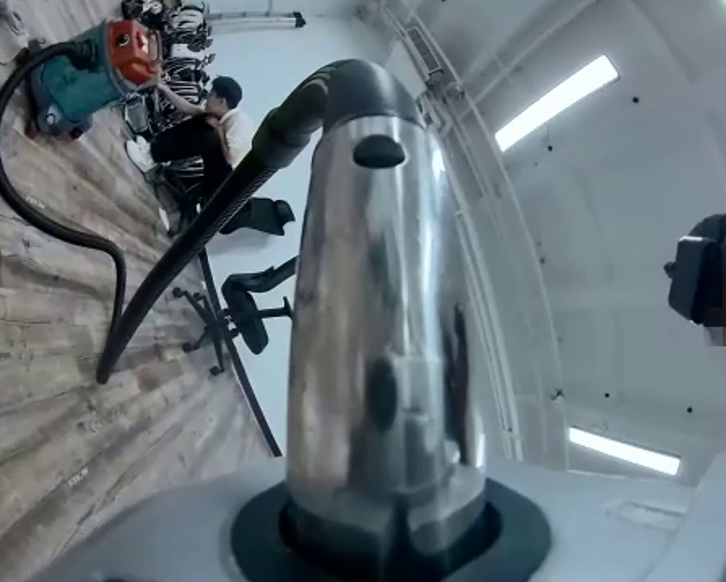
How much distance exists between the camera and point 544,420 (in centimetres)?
271.2

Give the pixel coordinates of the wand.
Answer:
(377, 317)

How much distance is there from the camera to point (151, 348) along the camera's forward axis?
990 mm

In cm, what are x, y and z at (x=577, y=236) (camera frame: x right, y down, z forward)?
(243.7, -70.3, 226.5)

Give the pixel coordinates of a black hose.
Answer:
(56, 226)

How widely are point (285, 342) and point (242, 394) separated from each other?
2.230 feet

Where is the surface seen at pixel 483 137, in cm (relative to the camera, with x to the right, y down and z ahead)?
(141.6, -190.8, 260.2)

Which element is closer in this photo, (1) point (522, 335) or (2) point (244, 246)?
(2) point (244, 246)

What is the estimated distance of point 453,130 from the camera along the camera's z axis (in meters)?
2.82

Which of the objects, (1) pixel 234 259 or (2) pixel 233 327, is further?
(1) pixel 234 259

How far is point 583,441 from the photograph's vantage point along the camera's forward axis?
1.70m

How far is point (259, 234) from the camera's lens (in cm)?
247.8

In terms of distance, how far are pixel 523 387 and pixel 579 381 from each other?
2.621ft

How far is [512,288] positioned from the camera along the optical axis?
2928 millimetres

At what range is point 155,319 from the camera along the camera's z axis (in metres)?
1.12

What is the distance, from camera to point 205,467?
0.96 meters

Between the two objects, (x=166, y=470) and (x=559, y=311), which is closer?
(x=166, y=470)

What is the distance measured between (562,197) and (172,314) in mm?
3798

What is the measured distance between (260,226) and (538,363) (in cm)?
368.2
